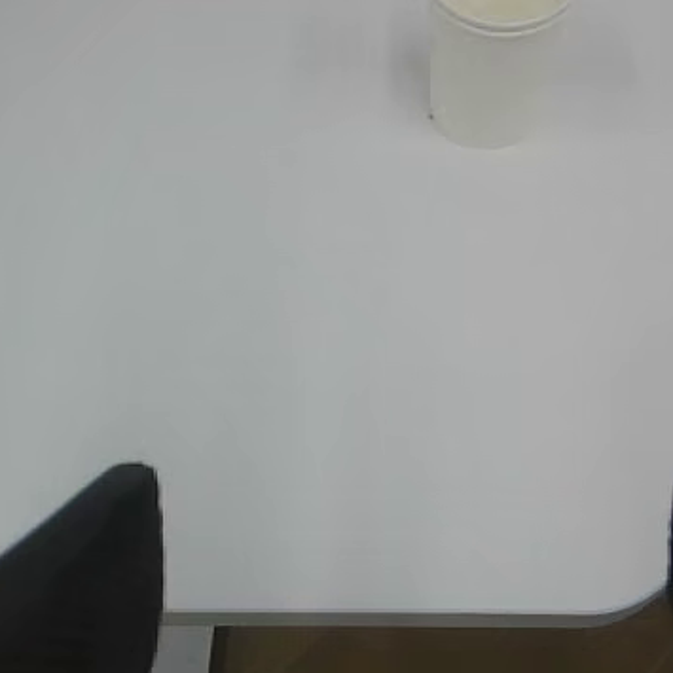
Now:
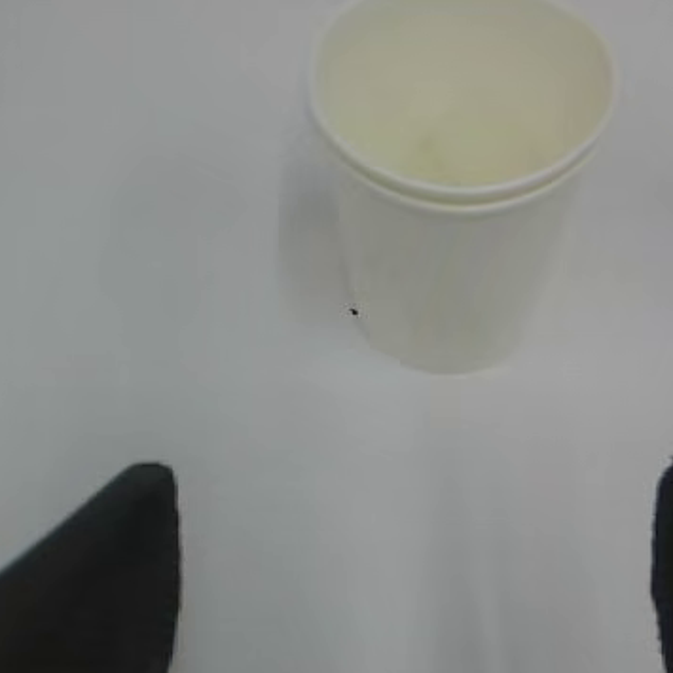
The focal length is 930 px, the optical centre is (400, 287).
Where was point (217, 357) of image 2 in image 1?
[356, 133]
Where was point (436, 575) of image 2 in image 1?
[474, 232]
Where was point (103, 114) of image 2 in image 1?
[279, 5]
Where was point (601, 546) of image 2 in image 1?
[558, 225]
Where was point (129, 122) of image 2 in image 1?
[296, 10]
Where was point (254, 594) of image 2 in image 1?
[384, 235]
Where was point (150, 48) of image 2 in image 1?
out of view
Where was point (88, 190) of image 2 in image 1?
[276, 46]
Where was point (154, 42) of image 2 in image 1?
out of view
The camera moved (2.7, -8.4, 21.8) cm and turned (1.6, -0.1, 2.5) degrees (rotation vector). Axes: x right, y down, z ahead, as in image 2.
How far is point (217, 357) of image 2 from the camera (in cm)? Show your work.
Match in image 1: (356, 133)
Lens distortion: small
Without the rotation = (356, 133) rotated by (-1.6, 0.1, -2.5) degrees = (352, 162)
Parallax in y = 162 - 357 = -195 px
Pixels from centre = 162 - 287 = -125 px
Depth = (focal length × move down - pixels from centre × move ahead) / parallax = (930 × (-8.4) - (-125) × 21.8) / (-195) = (-7812 - (-2725)) / (-195) = -5087 / (-195) = 26.1 cm
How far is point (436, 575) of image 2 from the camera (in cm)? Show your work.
Match in image 1: (474, 232)
Lens distortion: small
Without the rotation = (474, 232) rotated by (-1.6, 0.1, -2.5) degrees = (474, 255)
Parallax in y = 255 - 575 = -320 px
Pixels from centre = 255 - 287 = -32 px
Depth = (focal length × move down - pixels from centre × move ahead) / parallax = (930 × (-8.4) - (-32) × 21.8) / (-320) = (-7812 - (-697.6)) / (-320) = -7114.4 / (-320) = 22.2 cm
